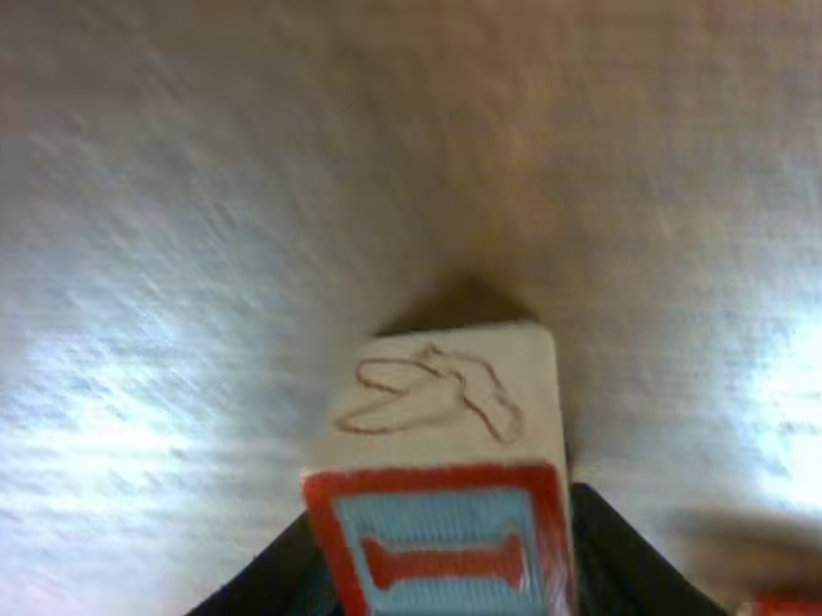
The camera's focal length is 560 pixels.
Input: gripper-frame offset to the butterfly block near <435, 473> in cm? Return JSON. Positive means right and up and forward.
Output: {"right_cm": -0.2, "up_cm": 2.9, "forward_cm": -2.3}
